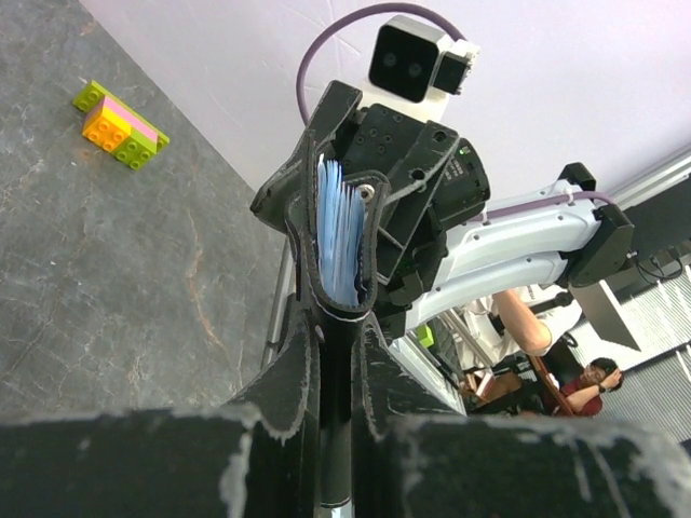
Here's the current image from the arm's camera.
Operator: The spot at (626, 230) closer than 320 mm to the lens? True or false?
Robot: false
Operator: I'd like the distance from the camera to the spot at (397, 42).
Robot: roughly 291 mm
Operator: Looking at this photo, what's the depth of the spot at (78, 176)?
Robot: roughly 419 mm
